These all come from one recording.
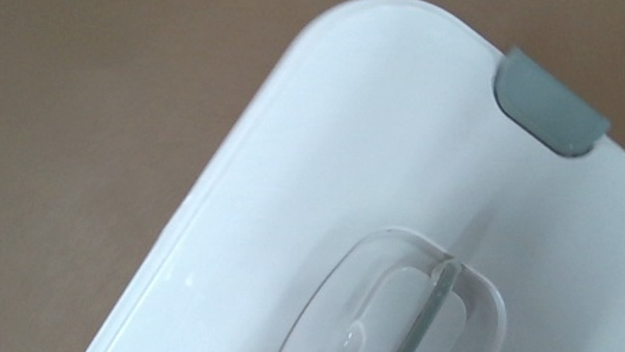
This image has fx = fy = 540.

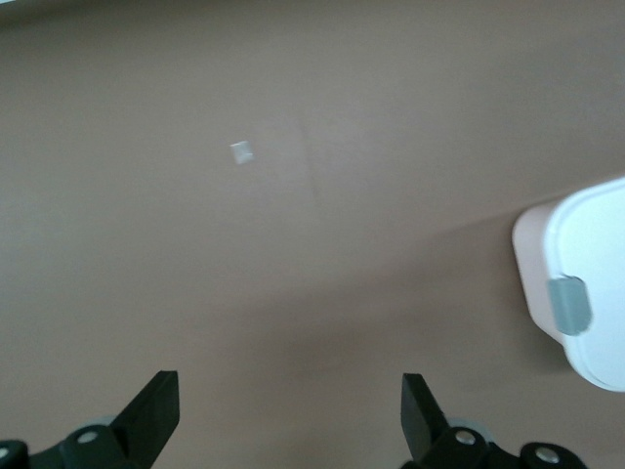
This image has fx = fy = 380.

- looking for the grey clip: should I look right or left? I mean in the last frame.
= right
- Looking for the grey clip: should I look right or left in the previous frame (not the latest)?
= right
